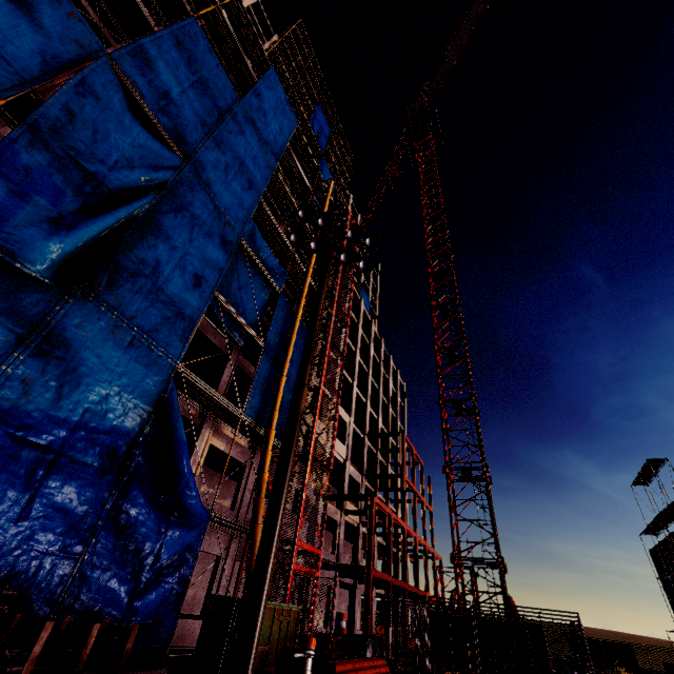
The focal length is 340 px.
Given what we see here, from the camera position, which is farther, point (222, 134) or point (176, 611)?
point (222, 134)

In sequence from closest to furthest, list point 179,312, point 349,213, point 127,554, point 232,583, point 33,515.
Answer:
point 33,515, point 127,554, point 179,312, point 232,583, point 349,213

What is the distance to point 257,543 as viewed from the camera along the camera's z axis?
1271 cm

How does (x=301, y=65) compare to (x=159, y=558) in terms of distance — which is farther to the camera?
(x=301, y=65)

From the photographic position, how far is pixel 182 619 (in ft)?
41.9

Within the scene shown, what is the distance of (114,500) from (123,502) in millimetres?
284

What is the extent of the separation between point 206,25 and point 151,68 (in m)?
10.4

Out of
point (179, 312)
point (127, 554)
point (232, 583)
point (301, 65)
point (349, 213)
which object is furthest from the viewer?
point (301, 65)

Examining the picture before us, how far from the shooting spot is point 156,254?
1229cm

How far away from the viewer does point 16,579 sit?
24.2ft

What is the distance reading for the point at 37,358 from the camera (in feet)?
27.7

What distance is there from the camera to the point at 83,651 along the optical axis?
711 centimetres

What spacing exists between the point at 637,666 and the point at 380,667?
155 feet

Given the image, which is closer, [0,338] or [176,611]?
[0,338]

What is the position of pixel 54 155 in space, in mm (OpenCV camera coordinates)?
(-7873, -5058, 9383)

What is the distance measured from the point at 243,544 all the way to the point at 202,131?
19.9 m

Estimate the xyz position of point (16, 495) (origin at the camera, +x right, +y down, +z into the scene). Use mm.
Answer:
(-7248, 3582, 7617)

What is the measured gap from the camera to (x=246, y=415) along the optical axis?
1530 cm

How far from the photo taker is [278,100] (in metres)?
24.6

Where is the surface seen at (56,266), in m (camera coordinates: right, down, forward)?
(-7.55, -1.88, 9.07)

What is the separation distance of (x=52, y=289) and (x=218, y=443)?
965 cm

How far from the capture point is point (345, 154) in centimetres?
5538

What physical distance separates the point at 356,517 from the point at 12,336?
1085 inches
